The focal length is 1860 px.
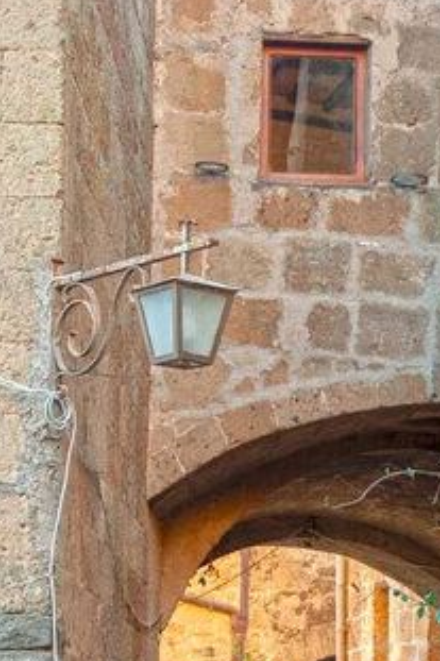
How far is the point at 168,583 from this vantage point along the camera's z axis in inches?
362

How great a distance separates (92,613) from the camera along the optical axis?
6187 mm

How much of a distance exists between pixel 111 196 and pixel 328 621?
1372 cm

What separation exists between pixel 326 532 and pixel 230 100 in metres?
4.73

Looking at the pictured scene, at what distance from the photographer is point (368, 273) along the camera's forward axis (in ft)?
29.3

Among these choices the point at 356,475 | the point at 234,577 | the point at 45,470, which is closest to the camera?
the point at 45,470

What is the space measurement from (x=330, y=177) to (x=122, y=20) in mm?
1917

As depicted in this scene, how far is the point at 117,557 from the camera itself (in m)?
7.07

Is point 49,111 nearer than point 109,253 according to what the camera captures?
Yes

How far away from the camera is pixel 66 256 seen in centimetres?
553

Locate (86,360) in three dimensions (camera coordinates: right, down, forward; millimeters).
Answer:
(-403, 90, 5607)

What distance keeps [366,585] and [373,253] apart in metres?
7.96

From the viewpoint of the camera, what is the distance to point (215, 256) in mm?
8887

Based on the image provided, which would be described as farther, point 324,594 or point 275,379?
point 324,594

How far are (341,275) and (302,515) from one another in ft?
13.1

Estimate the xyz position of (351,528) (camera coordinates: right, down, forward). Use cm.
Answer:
(92, 138, 1294)

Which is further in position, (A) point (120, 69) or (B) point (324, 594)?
(B) point (324, 594)

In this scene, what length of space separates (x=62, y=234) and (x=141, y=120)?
9.54 ft

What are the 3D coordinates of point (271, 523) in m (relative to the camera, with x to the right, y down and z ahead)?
(0.35, 1.33, 12.74)

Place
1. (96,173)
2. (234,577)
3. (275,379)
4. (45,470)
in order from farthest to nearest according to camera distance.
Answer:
(234,577), (275,379), (96,173), (45,470)

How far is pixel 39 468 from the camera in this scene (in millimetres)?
5272

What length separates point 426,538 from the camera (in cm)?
1258

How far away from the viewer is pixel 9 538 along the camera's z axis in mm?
5216
